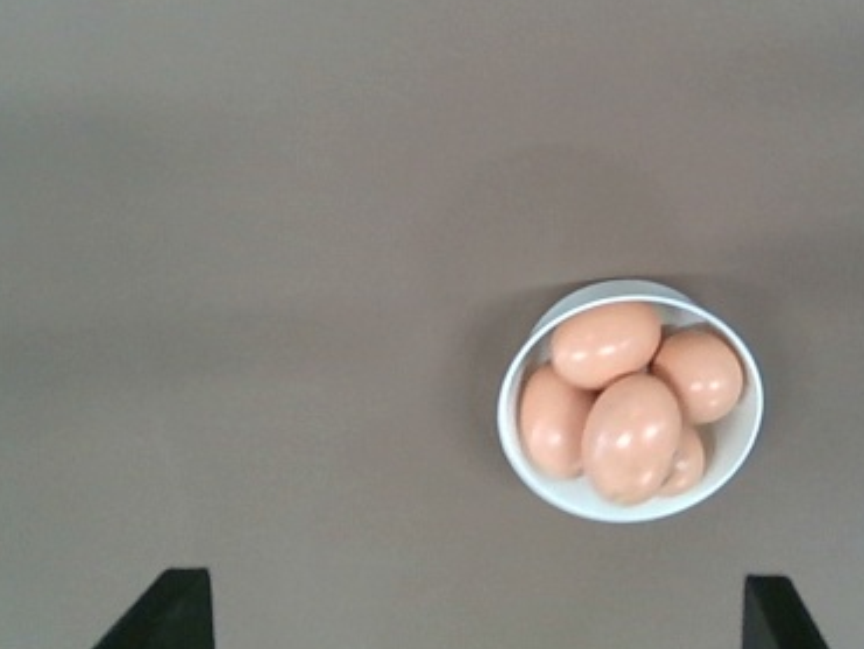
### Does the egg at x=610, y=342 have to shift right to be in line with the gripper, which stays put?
No

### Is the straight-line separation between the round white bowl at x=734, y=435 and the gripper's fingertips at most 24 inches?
Yes

